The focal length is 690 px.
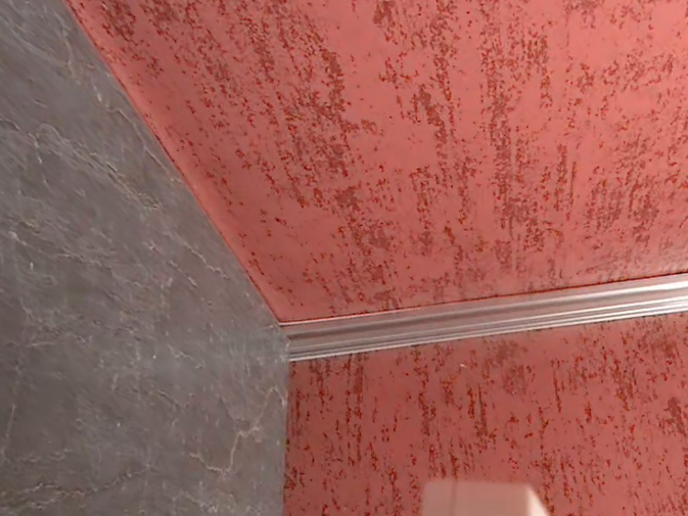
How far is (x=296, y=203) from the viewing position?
2.192ft

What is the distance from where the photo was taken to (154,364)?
20.02 inches

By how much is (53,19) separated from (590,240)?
0.52 m

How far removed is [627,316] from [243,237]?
1.503 ft

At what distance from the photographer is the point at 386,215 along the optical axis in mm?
679

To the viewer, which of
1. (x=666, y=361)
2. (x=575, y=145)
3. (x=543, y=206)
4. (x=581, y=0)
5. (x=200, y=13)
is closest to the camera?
(x=581, y=0)

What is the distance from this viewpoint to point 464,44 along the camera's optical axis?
497mm

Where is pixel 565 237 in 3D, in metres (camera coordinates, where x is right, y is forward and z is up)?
(0.239, 0.710, 0.020)

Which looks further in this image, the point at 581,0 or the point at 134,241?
the point at 134,241

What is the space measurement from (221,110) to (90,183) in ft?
0.46

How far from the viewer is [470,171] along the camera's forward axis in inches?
24.33

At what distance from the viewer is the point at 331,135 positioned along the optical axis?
0.59 meters

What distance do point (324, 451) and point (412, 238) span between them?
26.7cm

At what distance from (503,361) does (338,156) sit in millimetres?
349

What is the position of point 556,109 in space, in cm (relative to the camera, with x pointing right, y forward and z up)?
(17.6, 54.8, 11.4)

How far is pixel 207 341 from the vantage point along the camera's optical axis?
1.966ft

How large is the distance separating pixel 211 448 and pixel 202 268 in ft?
0.45

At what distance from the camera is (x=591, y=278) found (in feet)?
2.58

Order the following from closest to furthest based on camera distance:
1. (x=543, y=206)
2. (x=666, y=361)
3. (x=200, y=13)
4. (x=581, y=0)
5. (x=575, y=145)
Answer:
(x=581, y=0), (x=200, y=13), (x=575, y=145), (x=543, y=206), (x=666, y=361)

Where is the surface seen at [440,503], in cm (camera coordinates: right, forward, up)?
(1.1, 7.8, -2.6)

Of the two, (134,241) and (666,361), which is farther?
(666,361)

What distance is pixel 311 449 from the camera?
0.83 m

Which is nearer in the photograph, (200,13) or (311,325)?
(200,13)
